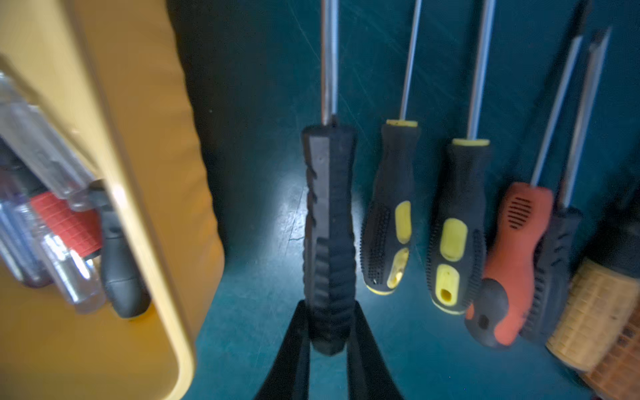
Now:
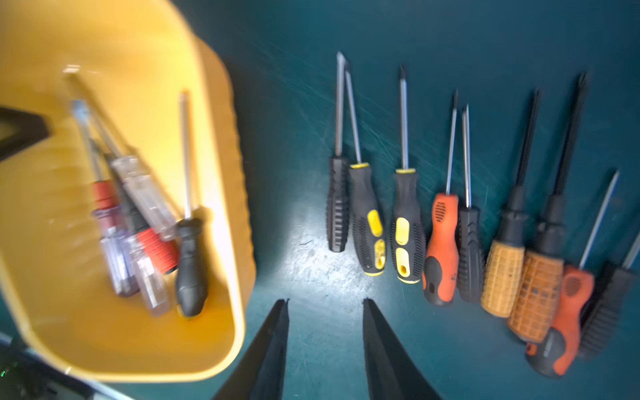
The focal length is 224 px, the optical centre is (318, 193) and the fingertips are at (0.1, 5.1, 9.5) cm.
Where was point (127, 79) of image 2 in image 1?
out of view
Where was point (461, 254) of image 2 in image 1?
[536, 279]
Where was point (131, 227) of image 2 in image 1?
[24, 189]
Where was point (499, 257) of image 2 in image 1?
[598, 288]
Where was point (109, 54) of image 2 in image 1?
out of view
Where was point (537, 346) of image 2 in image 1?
out of view
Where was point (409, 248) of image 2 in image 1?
[463, 267]
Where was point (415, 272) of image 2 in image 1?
[465, 301]
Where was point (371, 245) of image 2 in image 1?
[389, 254]
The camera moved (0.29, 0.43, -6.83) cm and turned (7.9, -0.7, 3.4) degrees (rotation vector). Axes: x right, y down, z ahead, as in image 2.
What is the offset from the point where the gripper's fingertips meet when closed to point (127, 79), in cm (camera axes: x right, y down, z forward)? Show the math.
Match in image 1: out of view, so can't triangulate
Estimated depth ≈ 18.2 cm
Right of the camera ≈ -15.6 cm
Down from the camera ≈ -8.6 cm
Offset = (right, down, depth) − fingertips = (-15.6, -8.6, 18.2) − (0.1, 5.1, 9.5) = (-15.7, -13.7, 8.7) cm
If I closed now, would that point be between the fingertips? no
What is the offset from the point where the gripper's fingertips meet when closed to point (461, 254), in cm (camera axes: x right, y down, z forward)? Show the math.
Match in image 1: (536, 279)
Lens distortion: small
Corrected for the turn = (536, 279) rotated by (-7.9, 0.7, -3.4) degrees = (561, 303)
Parallax in x = 561 − 461 = 100 px
Pixels from centre = 561 − 318 = 243 px
Depth = (focal length × move right − pixels from centre × move ahead) / parallax = (224 × 0.29 − 243 × (-6.83)) / 100 = (64.96 − (-1659.69)) / 100 = 1724.65 / 100 = 17.2 cm
Right of the camera ≈ 11.0 cm
Down from the camera ≈ 4.4 cm
Offset = (right, down, depth) − fingertips = (11.0, 4.4, 17.2) − (0.1, 5.1, 9.5) = (10.9, -0.7, 7.7) cm
If I closed now, would that point be between the fingertips? no
